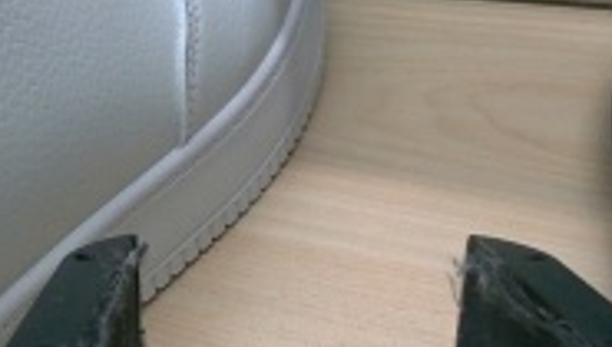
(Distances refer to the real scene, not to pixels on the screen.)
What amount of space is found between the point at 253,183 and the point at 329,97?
51 mm

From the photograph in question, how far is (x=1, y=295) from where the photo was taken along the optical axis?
122 millimetres

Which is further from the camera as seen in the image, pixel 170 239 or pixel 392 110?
pixel 392 110

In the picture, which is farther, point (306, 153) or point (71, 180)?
point (306, 153)

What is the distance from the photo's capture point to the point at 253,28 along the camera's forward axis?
185 mm

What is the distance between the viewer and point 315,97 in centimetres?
22.7

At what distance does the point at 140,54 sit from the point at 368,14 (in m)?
0.130

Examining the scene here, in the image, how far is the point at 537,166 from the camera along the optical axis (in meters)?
0.196

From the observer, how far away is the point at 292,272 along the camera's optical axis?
173 millimetres

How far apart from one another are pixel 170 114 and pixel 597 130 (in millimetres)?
119

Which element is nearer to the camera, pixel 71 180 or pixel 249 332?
pixel 71 180

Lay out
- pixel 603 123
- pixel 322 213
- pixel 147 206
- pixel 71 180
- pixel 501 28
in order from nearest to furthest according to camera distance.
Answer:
pixel 71 180 < pixel 147 206 < pixel 322 213 < pixel 603 123 < pixel 501 28

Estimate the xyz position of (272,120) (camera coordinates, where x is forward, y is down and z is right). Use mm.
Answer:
(192, -14, -9)

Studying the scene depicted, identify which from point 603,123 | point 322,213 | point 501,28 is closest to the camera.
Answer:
point 322,213

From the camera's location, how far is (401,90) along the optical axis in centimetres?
22.6

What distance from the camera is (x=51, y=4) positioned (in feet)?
0.430

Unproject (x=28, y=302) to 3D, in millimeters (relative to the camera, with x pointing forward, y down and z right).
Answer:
(128, 24, -52)

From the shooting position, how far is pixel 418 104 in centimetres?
22.1

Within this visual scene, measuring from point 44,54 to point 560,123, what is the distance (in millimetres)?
143

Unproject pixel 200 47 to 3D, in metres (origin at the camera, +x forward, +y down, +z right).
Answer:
(0.165, -0.028, -0.024)

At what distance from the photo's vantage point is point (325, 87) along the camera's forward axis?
0.230 meters

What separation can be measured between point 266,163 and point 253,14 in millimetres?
38

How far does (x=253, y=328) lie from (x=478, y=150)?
8.3 centimetres
